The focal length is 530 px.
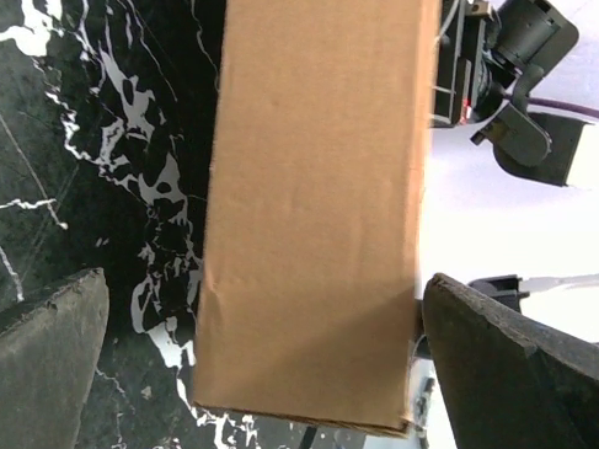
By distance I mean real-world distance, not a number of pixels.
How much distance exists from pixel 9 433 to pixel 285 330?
77 mm

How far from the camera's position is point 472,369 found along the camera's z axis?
11.5cm

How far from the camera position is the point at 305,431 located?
40.0cm

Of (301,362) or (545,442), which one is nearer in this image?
(545,442)

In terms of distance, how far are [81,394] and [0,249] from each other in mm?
53

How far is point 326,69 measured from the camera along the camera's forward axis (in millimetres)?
154

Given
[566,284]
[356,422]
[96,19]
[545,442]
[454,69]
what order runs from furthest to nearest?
[566,284] → [454,69] → [96,19] → [356,422] → [545,442]

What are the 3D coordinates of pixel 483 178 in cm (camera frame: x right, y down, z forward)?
(26.2, -6.5, 77.0)

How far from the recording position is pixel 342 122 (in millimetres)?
152

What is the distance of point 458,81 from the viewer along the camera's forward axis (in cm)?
40.2

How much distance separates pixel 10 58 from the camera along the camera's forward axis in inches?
5.84

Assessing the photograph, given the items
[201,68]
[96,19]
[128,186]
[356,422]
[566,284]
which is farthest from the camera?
[566,284]

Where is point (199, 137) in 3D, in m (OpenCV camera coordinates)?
(-0.046, -0.041, 0.244)

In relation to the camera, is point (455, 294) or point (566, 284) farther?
point (566, 284)

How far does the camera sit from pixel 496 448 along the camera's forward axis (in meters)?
0.104

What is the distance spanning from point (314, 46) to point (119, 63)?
80 millimetres

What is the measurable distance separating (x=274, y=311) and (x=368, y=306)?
26mm

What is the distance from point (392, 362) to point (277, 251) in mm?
44

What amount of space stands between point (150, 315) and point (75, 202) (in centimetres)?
6.2

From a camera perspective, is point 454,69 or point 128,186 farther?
point 454,69

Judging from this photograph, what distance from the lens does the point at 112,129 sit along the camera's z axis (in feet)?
0.622

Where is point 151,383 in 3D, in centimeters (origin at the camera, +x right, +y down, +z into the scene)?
(-6.2, 6.6, 21.9)

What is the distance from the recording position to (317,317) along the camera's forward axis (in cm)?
15.0
